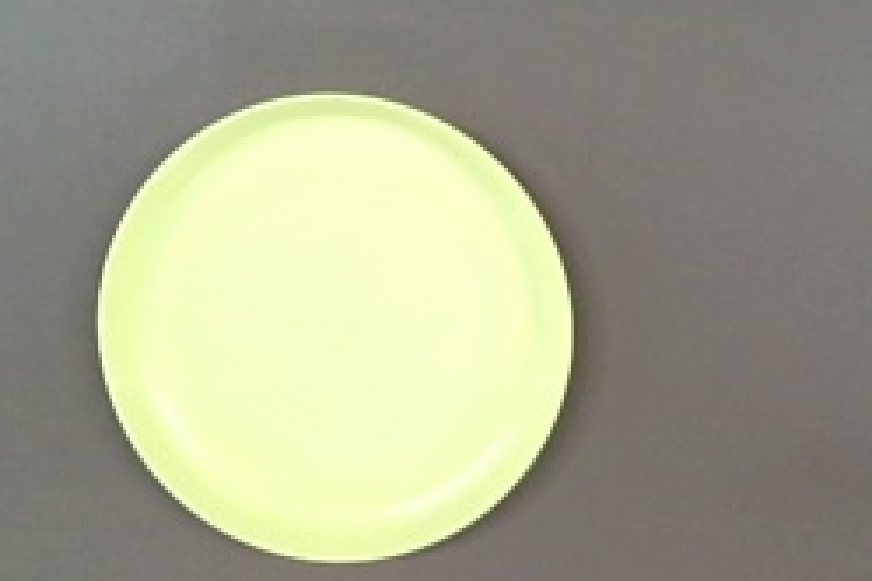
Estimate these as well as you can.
The yellow plate is approximately 18.5 cm in width.
In camera coordinates, the yellow plate has a depth of 54.1 cm.
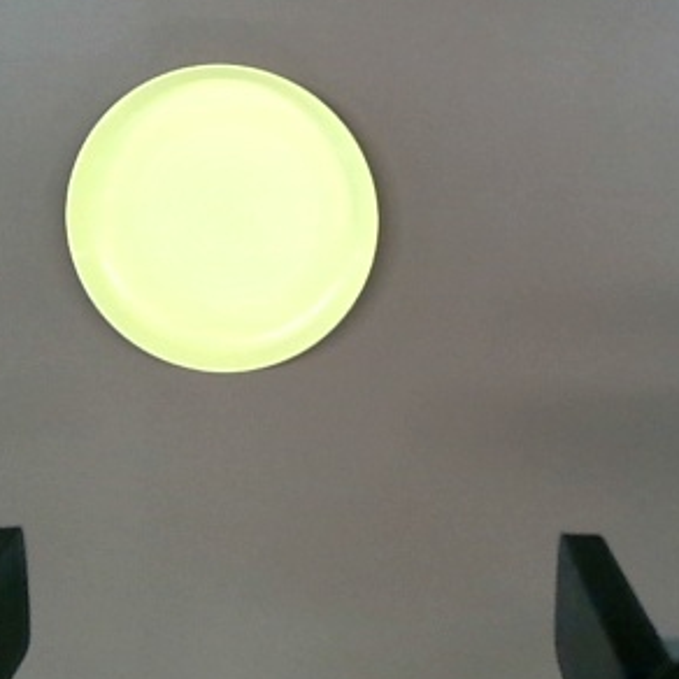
In camera coordinates, the yellow plate has a depth of 54.5 cm.
